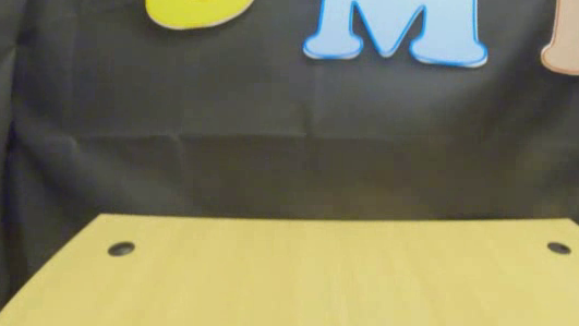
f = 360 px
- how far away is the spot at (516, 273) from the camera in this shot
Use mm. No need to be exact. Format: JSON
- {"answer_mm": 480}
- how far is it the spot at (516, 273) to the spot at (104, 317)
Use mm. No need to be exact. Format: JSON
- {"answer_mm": 680}
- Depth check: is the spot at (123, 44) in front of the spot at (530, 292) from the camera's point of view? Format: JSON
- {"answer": false}
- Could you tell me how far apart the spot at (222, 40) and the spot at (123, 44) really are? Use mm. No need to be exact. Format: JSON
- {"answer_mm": 268}
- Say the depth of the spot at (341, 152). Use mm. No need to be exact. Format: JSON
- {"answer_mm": 740}
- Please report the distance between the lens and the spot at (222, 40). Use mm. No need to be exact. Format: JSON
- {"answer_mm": 738}
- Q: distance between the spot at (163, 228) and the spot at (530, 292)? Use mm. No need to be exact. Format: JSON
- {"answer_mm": 735}
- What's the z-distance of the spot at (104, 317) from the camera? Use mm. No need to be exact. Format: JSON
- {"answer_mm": 414}
